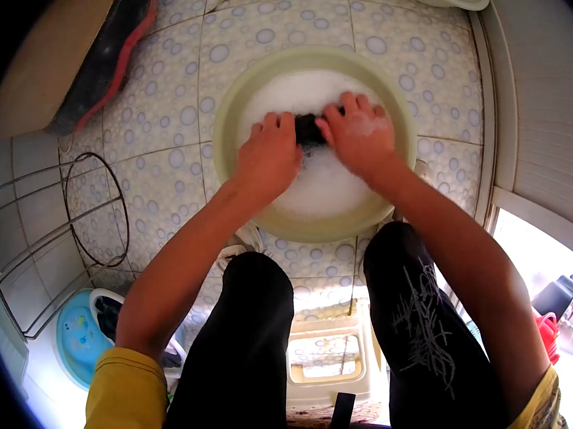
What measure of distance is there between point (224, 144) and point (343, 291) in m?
0.39

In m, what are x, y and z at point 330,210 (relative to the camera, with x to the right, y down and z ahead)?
(0.068, -0.006, 0.342)

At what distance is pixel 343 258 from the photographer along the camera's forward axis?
0.45 m

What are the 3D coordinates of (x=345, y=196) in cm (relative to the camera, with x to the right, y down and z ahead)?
(9.2, -2.9, 33.6)

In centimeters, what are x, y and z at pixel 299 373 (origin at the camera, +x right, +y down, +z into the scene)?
(2.8, 49.4, 55.3)

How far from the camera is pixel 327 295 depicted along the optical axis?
1.569 ft

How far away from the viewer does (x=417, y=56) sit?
0.29 metres

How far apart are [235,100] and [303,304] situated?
0.45 meters

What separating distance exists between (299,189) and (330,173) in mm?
56

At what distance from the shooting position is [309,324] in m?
0.44

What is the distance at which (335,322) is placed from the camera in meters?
0.43

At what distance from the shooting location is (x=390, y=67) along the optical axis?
311 millimetres

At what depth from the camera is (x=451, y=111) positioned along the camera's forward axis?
1.063 ft

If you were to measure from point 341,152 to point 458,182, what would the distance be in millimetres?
309

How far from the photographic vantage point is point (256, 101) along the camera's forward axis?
302mm

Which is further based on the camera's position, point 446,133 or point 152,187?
point 152,187

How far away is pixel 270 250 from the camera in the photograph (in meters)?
0.45

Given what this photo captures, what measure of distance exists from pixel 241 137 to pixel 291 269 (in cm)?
28.7

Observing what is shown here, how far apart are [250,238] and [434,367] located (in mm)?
352
